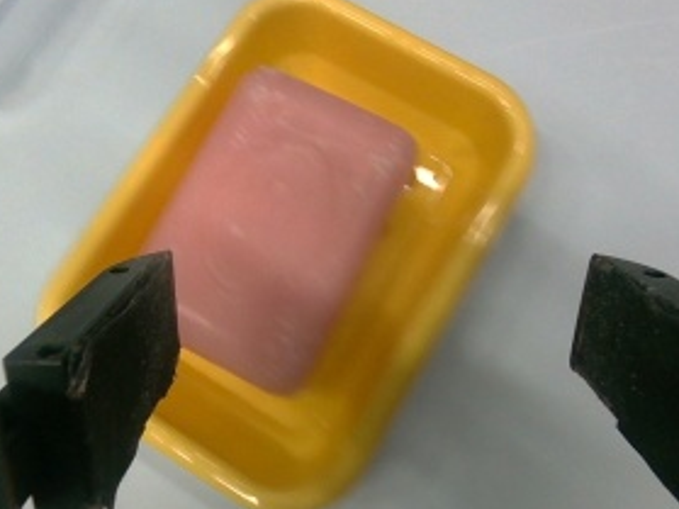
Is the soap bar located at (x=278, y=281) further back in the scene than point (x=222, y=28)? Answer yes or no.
No.
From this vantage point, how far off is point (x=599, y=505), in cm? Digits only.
16.1
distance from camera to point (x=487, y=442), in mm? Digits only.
164
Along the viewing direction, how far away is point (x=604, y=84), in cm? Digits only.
18.9
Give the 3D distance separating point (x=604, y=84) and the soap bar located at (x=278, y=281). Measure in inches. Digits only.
5.5
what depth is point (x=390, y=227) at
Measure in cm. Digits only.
16.7
